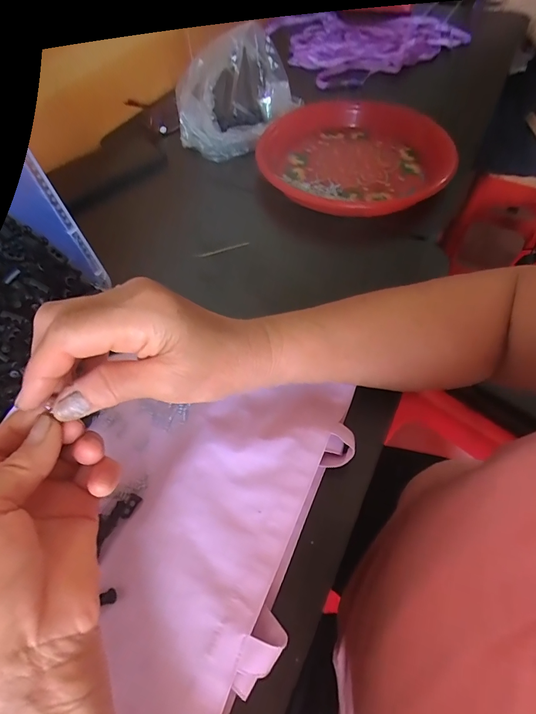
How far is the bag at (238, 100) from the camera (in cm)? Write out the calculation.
Endpoints: (182, 144), (277, 50)
Physical size ≈ 16.7 cm
Size in the image = √((277 − 182)² + (144 − 50)²) = 134 px
Focal length ≈ 380 px
Distance = focal length × physical size ÷ size in the image = 380 × 16.7 ÷ 134 = 47.4 cm
